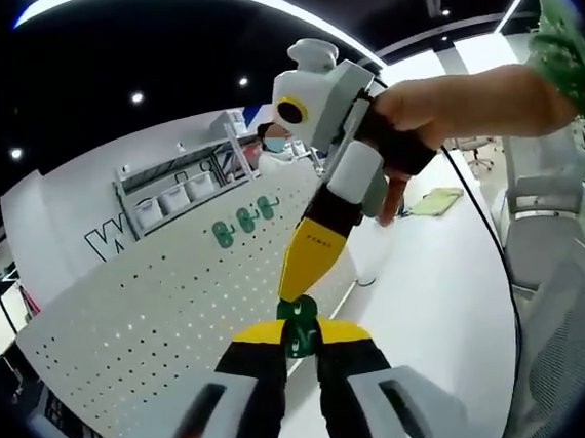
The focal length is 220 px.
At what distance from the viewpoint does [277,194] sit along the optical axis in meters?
0.435

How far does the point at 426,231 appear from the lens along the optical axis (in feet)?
2.075

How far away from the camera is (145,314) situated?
0.227 metres

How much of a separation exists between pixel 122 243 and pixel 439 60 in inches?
269.64

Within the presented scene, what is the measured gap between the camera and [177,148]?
81.39 inches

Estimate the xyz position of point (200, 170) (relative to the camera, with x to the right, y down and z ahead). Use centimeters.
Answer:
(-130.2, -68.0, 282.9)

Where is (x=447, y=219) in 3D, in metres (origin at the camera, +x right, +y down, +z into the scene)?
(0.541, 0.000, 0.616)

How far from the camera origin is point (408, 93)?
0.129 meters

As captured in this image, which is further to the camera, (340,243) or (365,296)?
(365,296)

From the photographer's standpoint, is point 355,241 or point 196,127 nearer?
point 355,241

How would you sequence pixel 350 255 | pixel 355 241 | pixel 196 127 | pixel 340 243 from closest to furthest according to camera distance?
pixel 340 243 → pixel 350 255 → pixel 355 241 → pixel 196 127

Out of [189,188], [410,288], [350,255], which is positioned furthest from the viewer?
[189,188]

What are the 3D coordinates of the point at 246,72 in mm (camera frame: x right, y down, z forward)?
(-759, -2395, 2906)

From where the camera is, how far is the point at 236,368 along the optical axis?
6.3 centimetres

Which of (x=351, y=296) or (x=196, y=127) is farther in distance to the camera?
(x=196, y=127)

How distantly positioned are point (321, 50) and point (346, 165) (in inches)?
4.10

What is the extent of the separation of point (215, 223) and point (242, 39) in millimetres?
2960

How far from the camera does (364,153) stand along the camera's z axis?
108mm

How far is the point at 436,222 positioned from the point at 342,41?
10.333ft

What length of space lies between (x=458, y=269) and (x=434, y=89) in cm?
45.4

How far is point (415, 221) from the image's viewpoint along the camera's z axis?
0.734 meters

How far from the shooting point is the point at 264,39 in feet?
7.372

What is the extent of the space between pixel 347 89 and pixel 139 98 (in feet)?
9.962
